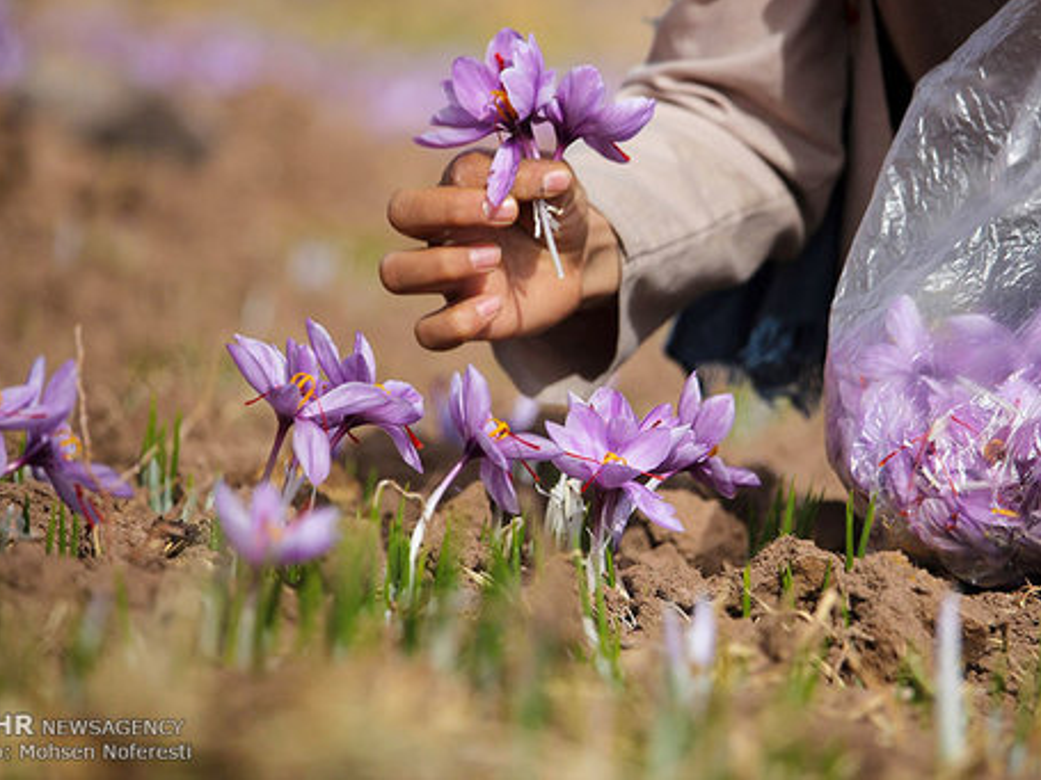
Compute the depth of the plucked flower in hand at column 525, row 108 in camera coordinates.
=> 739 millimetres.
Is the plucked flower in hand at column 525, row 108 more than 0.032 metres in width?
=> Yes.
